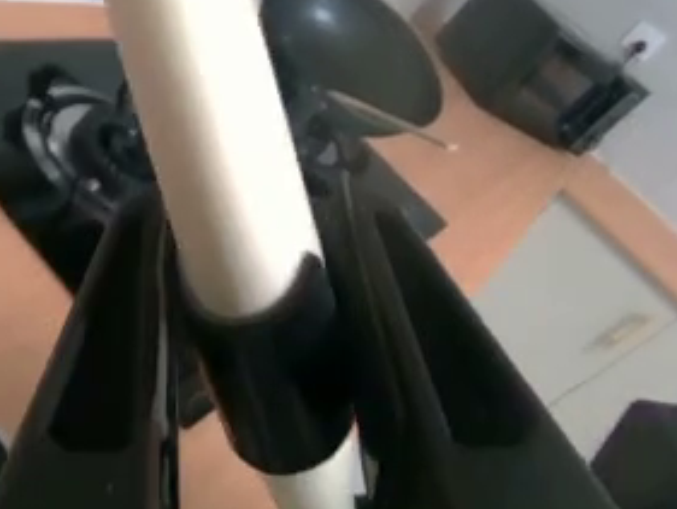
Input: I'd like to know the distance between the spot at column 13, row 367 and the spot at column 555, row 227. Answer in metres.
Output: 1.205 m
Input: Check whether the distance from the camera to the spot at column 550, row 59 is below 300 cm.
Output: yes
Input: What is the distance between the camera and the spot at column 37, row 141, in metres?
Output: 0.626 m
